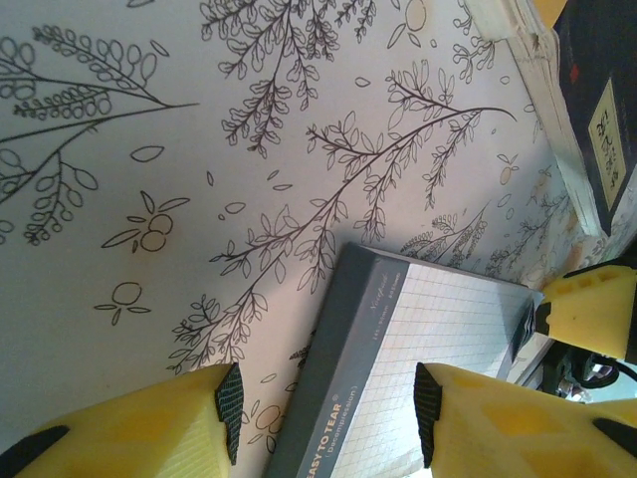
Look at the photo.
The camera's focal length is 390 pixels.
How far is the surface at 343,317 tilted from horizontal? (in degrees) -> 89 degrees
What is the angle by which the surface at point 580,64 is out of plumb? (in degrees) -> 86 degrees
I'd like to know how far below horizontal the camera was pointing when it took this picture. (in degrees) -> 48 degrees
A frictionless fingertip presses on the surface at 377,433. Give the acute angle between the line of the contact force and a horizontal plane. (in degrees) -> 88 degrees
